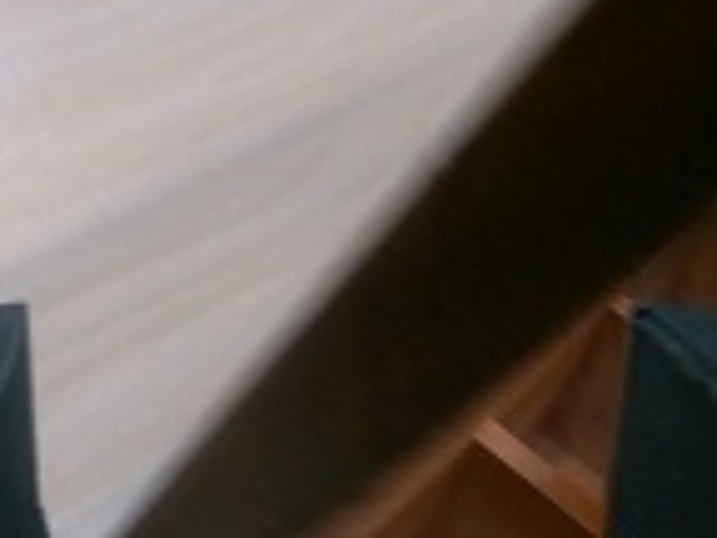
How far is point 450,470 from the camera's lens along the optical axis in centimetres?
23.9

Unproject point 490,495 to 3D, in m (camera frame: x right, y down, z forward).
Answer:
(0.028, 0.050, 0.240)

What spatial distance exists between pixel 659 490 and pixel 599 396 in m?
0.21

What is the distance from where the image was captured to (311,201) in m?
0.36

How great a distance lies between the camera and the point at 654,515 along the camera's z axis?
0.09 metres

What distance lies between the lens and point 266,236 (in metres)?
0.34

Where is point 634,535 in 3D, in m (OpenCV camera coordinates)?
(0.023, 0.023, 0.095)

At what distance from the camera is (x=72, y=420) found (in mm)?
267

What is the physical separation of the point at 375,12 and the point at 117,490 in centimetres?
26.5

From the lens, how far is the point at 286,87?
0.40 m

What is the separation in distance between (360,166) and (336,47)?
7.4cm

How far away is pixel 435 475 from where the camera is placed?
231 millimetres

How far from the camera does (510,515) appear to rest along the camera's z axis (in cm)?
24.0

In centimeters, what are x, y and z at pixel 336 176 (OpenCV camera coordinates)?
(-0.9, -3.1, 37.0)

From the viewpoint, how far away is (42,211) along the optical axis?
0.32m
